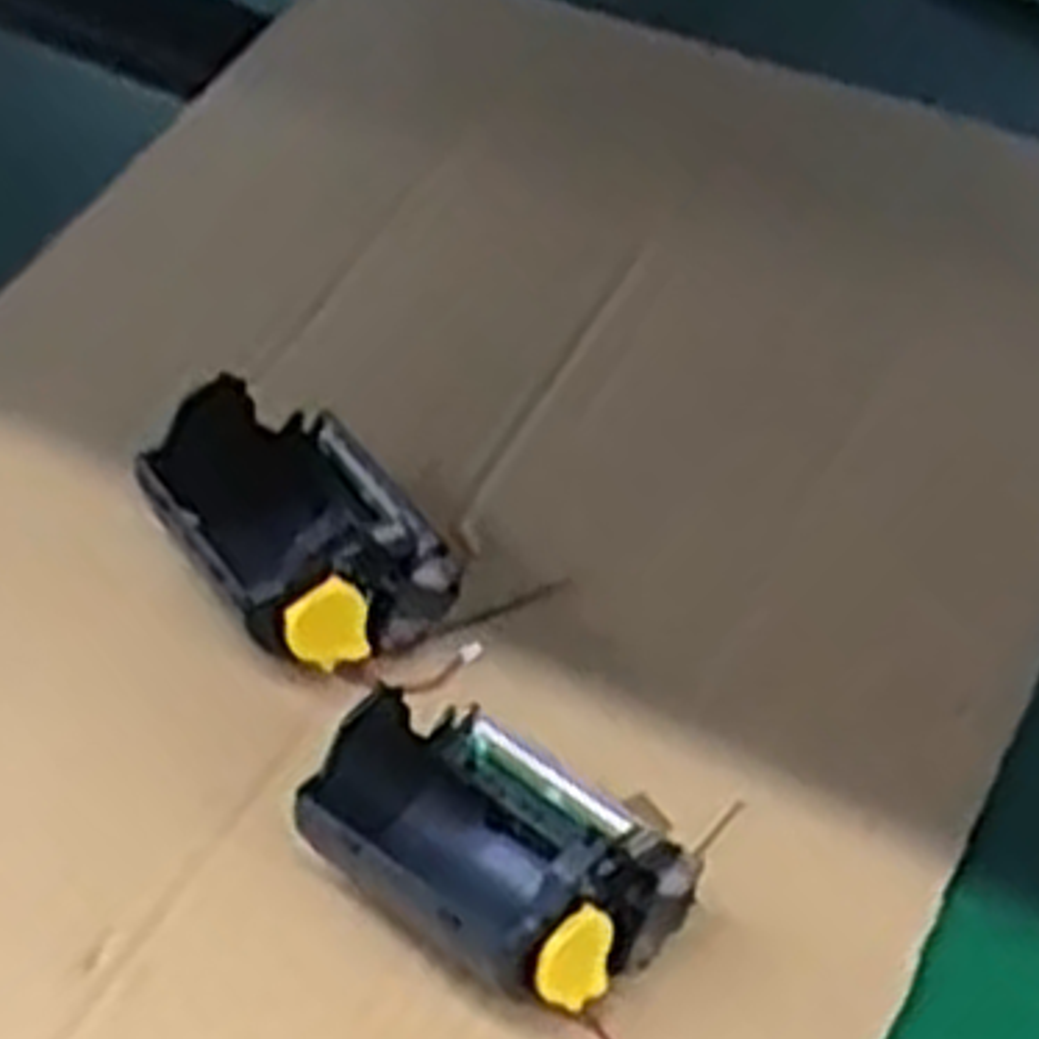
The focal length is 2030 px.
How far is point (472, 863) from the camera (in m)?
0.394
